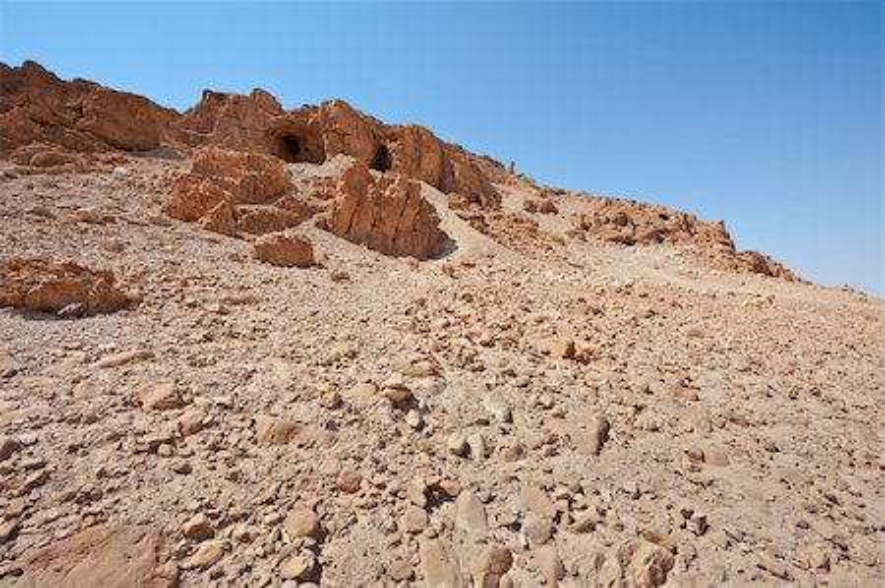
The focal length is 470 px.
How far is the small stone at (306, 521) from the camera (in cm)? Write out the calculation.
Edge pixels: (283, 522), (321, 522)
True span ≈ 25.9 cm
Span in pixels = 321 − 283 = 38 px
Distance = focal length × true span ÷ span in pixels = 470 × 25.9 ÷ 38 = 320.3 cm
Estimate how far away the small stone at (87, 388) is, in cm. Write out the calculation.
Edge pixels: (71, 392), (103, 387)
True span ≈ 29.0 cm
Span in pixels = √((103 − 71)² + (392 − 387)²) = 32 px
Distance = focal length × true span ÷ span in pixels = 470 × 29.0 ÷ 32 = 425.9 cm
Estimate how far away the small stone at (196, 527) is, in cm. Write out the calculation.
Edge pixels: (181, 529), (214, 529)
True span ≈ 21.2 cm
Span in pixels = 214 − 181 = 33 px
Distance = focal length × true span ÷ span in pixels = 470 × 21.2 ÷ 33 = 301.9 cm
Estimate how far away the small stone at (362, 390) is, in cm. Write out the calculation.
Edge pixels: (351, 389), (377, 389)
True span ≈ 26.1 cm
Span in pixels = 377 − 351 = 26 px
Distance = focal length × true span ÷ span in pixels = 470 × 26.1 ÷ 26 = 471.8 cm
